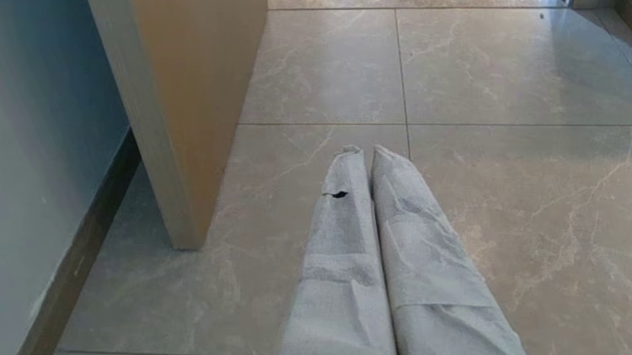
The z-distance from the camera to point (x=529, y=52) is 150 centimetres.
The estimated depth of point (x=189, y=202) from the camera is 93 centimetres.
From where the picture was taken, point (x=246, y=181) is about 115 centimetres away.
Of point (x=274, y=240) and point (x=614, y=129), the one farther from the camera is point (x=614, y=129).
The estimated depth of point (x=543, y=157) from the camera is 117 centimetres.
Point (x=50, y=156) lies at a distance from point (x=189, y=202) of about 23 centimetres.
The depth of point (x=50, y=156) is 89 centimetres.
